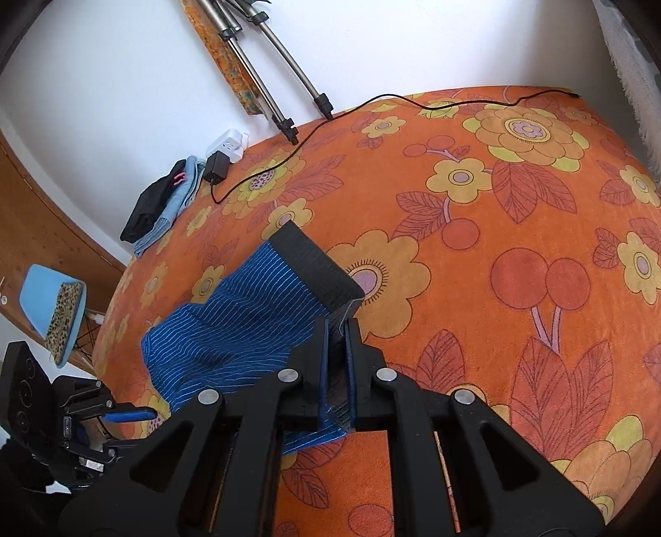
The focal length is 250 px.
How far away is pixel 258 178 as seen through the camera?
40.7 centimetres

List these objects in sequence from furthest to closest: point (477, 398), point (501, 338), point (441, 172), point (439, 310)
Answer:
point (441, 172), point (439, 310), point (501, 338), point (477, 398)

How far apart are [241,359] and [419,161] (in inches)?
10.34

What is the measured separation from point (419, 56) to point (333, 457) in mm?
526

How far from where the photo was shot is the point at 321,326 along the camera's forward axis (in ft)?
0.357

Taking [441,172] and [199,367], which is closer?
[199,367]

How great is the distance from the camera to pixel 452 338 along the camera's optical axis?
0.478 feet

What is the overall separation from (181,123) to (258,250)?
0.544 metres

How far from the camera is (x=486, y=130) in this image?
24.0cm

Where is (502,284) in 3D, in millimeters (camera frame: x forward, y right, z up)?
(148, 119, -16)

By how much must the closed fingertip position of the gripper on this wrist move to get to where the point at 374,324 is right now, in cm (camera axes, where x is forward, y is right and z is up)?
(4.7, 2.9, -0.9)

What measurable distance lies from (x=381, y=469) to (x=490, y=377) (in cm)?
8.7

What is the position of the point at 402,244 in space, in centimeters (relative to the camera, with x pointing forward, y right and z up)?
(20.5, 5.8, 1.4)

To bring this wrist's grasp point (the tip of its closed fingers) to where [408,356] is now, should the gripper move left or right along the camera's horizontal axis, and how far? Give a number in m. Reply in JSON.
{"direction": "right", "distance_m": 0.049}

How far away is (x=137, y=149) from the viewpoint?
23.27 inches

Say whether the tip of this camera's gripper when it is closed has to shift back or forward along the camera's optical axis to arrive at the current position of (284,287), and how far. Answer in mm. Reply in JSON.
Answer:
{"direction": "forward", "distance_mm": 73}

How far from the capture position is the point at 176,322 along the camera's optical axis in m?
0.232

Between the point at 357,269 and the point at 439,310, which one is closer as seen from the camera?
the point at 439,310

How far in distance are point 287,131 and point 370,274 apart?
32.7 cm

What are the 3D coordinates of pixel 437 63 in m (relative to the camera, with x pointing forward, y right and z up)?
(0.308, 0.179, 0.335)

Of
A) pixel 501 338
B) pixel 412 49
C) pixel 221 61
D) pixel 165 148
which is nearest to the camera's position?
pixel 501 338

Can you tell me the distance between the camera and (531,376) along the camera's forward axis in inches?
4.20

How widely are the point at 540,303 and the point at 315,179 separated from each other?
28.6cm

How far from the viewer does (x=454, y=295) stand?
0.161 meters

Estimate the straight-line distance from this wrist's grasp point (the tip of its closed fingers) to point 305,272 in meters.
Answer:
0.077

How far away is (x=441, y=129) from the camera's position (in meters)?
0.276
